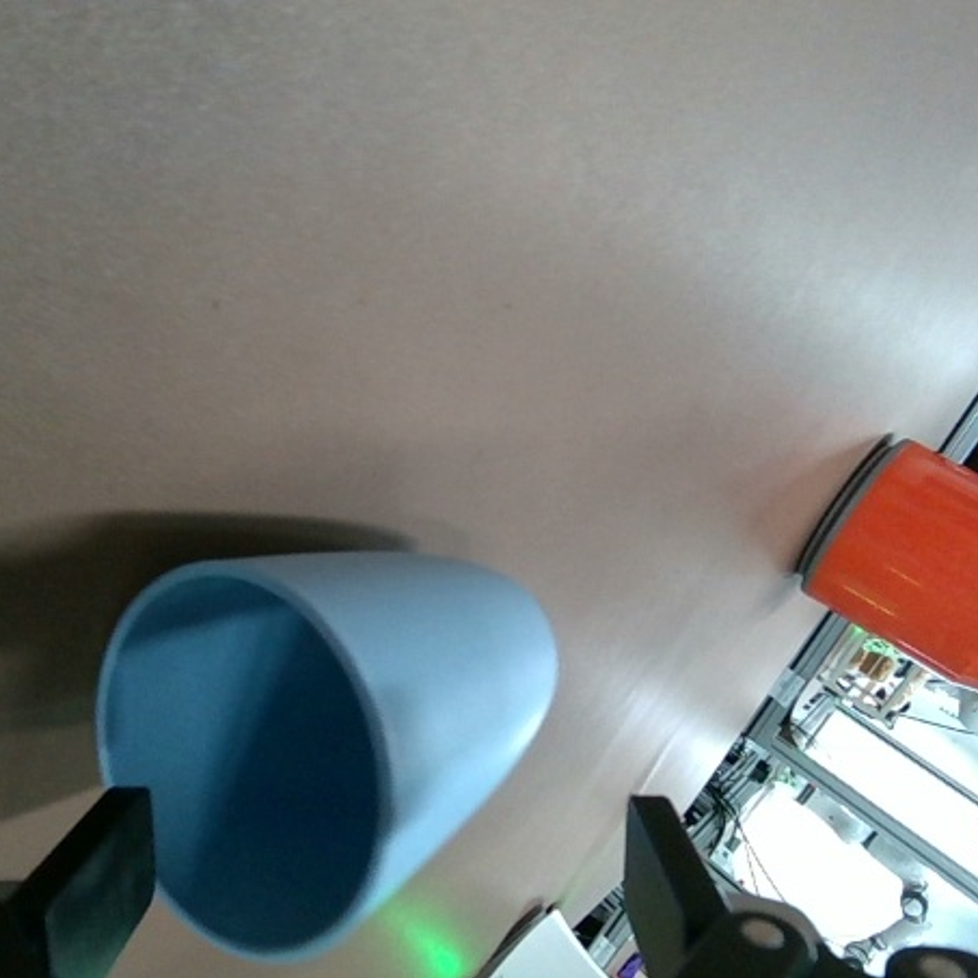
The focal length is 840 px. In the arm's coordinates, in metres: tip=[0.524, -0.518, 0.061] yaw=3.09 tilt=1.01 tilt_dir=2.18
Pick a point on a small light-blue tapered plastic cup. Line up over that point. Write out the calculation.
Small light-blue tapered plastic cup: pixel (318, 713)
Going straight down, the gripper lands at: (390, 843)
Gap right in the image ≈ 0.018 m, after correcting for the viewing angle (in raw pixels, the point is left of the landing spot)
Gap up in the image ≈ -0.030 m, after correcting for the viewing angle (in raw pixels, the point is above the landing spot)
Image right, in the arm's axes = (cos(yaw), sin(yaw)) = (cos(3.09), sin(3.09)) = (-0.999, 0.052)
Image up, in the arm's axes = (-sin(yaw), cos(yaw)) = (-0.052, -0.999)
Move = gap right · image right + gap up · image up = 0.018 · (-0.999, 0.052) + (-0.030) · (-0.052, -0.999) = (-0.016, 0.031) m
Target = tip + move = (0.524, -0.518) + (-0.016, 0.031) = (0.508, -0.487) m
Length of the move = √((-0.016)² + 0.031²) = 0.035 m
Lined up to begin with (within 0.02 m)? 0.035 ≥ 0.02, so no
